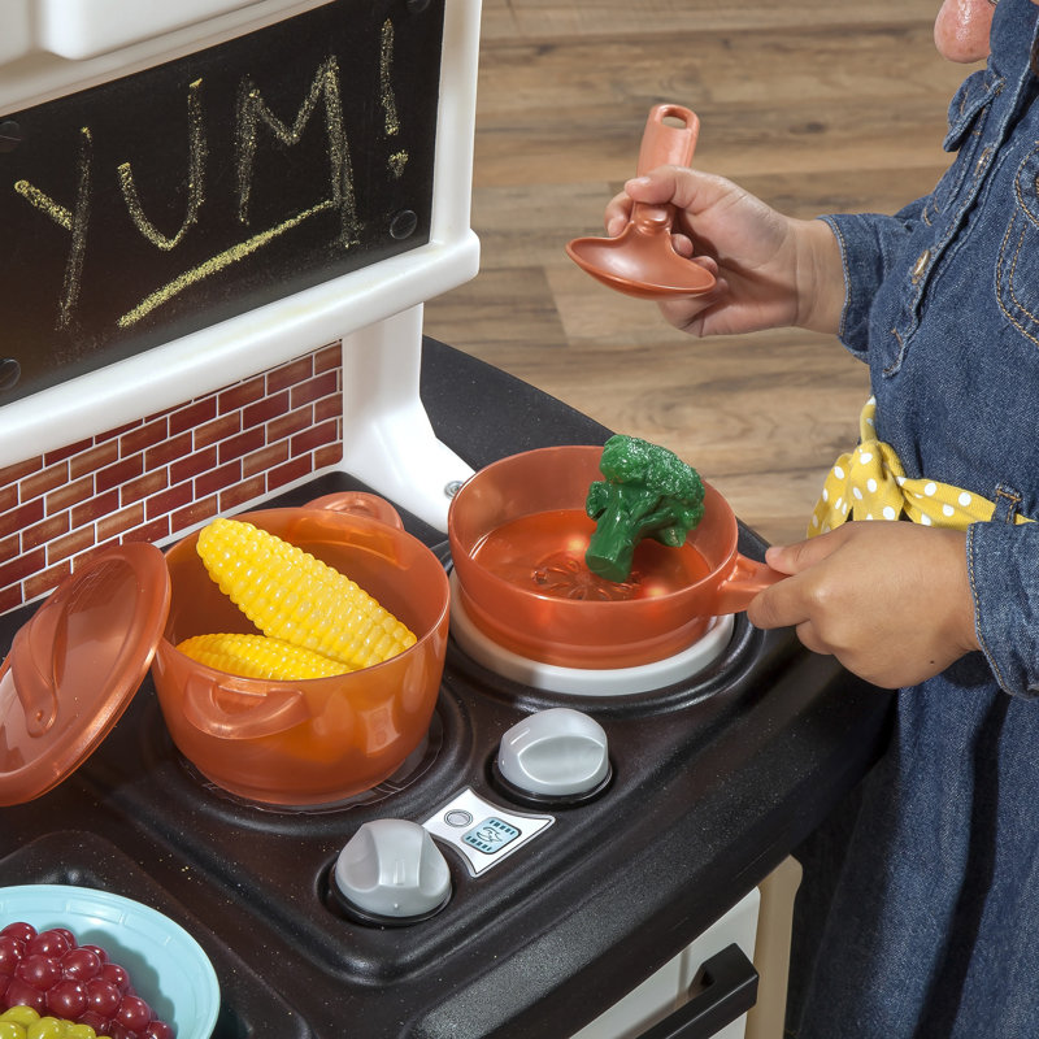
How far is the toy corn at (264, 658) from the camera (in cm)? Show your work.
Edges: (179, 652), (350, 667)
Real span ≈ 7.8 cm
Span in pixels = sqrt((350 - 179)^2 + (667 - 652)^2) = 172 px
Focal length ≈ 3260 px
Depth = focal length * real span / span in pixels = 3260 * 7.8 / 172 = 147.8 cm
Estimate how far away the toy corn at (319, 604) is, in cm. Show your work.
Edges: (198, 535), (400, 654)
Real span ≈ 10.7 cm
Span in pixels = sqrt((400 - 198)^2 + (654 - 535)^2) = 234 px
Depth = focal length * real span / span in pixels = 3260 * 10.7 / 234 = 149.1 cm
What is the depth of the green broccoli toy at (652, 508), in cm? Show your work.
Edges: (618, 434), (618, 583)
Real span ≈ 7.2 cm
Span in pixels = 583 - 434 = 149 px
Depth = focal length * real span / span in pixels = 3260 * 7.2 / 149 = 157.5 cm
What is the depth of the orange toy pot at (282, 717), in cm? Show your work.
Edges: (305, 506), (305, 806)
Real span ≈ 13.6 cm
Span in pixels = 806 - 506 = 300 px
Depth = focal length * real span / span in pixels = 3260 * 13.6 / 300 = 147.8 cm
